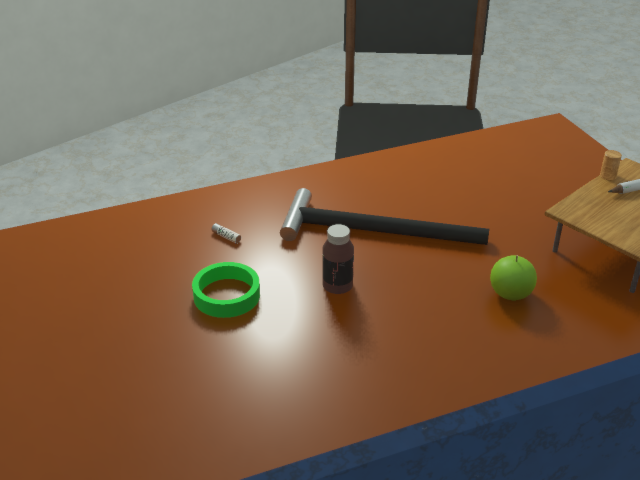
Query: the depth at the bottle near (338, 260)? Answer in a sentence.
Result: I'd say 118cm.
Query: Could you work out the distance between the cylinder near (610, 165) and the bottle near (338, 260)? Tell me briefly.
Result: 45cm
Query: point (355, 141) further from lens than the cylinder near (610, 165)
Result: yes
Query: the depth at the battery near (226, 233)? Answer in a sentence.
Result: That's 132cm.
